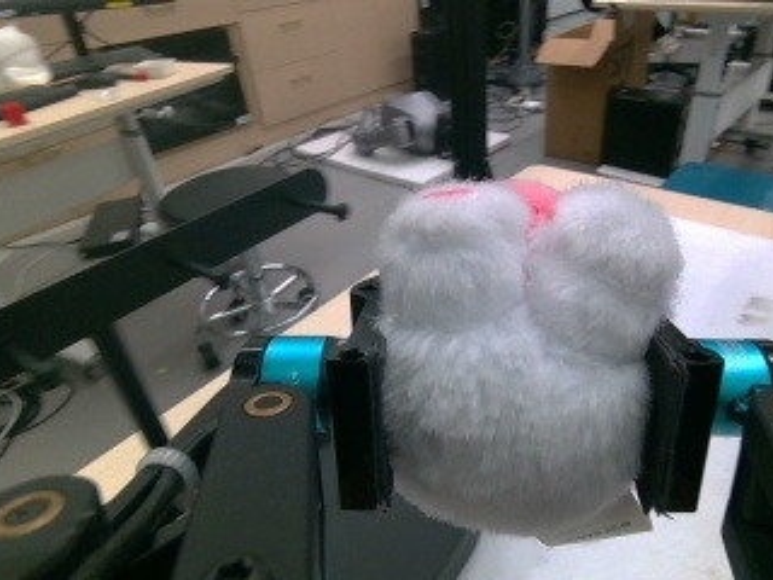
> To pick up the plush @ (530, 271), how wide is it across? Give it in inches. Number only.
1.5
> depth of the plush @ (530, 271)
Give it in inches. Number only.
3.1
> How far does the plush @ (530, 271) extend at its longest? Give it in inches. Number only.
2.3
